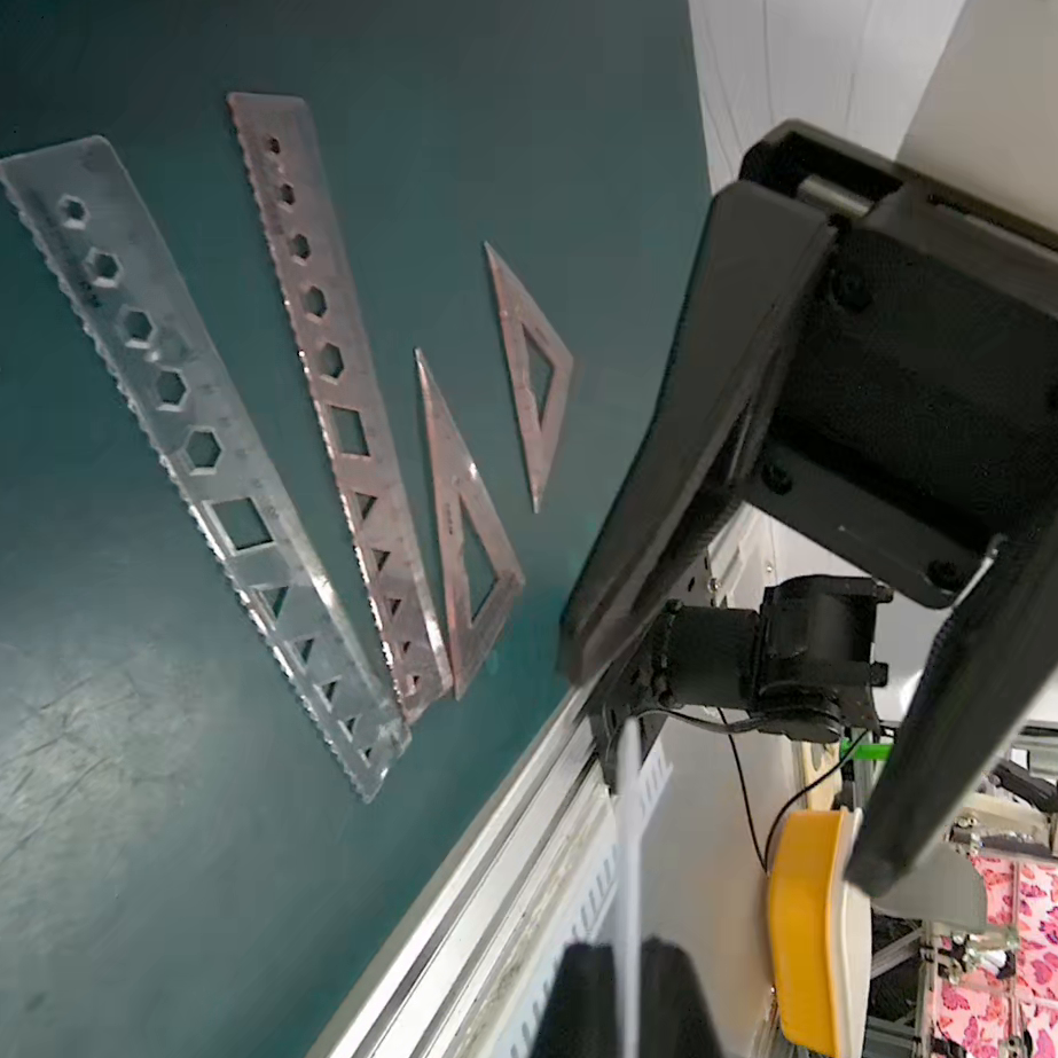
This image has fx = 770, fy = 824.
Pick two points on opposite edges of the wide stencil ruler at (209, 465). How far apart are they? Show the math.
Real size ≈ 2.8 cm
Edge pixels: (176, 485), (258, 437)
Apparent size = √((258 - 176)² + (485 - 437)²) = 95 px
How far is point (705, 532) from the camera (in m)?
0.159
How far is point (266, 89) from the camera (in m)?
0.239
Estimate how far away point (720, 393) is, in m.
0.128
